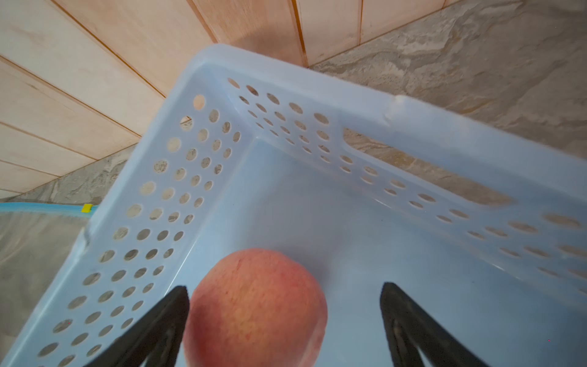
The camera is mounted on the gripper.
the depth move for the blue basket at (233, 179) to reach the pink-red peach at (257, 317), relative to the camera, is closer
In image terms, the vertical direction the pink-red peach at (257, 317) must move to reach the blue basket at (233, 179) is up.
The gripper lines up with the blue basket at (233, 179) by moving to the left.
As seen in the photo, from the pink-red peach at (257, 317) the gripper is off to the right.
